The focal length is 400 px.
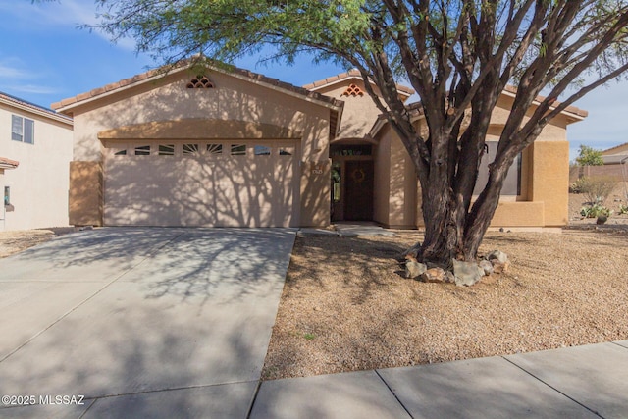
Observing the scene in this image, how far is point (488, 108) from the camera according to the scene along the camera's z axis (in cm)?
615

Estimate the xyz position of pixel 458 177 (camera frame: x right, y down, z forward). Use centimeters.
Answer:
(233, -52, 638)

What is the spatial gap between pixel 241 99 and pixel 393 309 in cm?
820

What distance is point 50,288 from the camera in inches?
221

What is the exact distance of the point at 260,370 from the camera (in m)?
3.57

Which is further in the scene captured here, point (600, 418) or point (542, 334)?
point (542, 334)

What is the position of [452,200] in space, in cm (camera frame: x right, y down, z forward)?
(220, -14, 628)

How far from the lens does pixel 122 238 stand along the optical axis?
8844 millimetres

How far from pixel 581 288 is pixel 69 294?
7.08m

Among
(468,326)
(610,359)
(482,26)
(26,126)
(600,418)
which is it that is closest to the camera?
(600,418)

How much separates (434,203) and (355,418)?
13.6 ft

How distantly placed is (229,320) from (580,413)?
3411 millimetres

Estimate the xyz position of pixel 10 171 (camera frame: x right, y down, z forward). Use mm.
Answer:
(-13684, -1724, 17844)

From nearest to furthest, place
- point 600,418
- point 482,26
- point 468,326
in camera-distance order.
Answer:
point 600,418 < point 468,326 < point 482,26

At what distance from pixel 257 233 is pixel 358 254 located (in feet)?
10.9

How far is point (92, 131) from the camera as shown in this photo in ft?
36.7

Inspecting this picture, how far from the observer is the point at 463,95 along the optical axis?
6.60 m

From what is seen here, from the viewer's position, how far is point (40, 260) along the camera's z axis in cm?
710

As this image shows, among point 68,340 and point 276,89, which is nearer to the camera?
point 68,340

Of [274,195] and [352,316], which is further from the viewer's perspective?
[274,195]

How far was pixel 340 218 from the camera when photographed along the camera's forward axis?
15109mm

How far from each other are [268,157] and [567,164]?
8625mm

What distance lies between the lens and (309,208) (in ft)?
36.3
